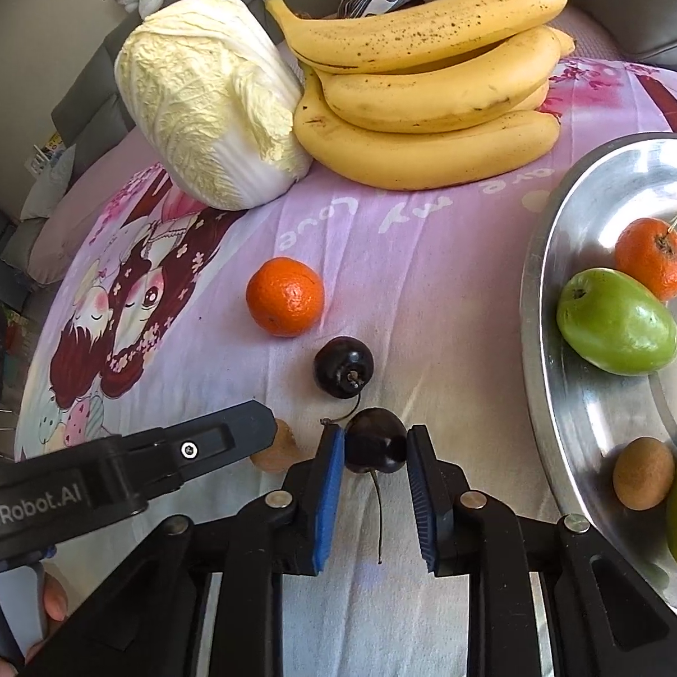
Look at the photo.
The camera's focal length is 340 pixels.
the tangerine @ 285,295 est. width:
37 mm
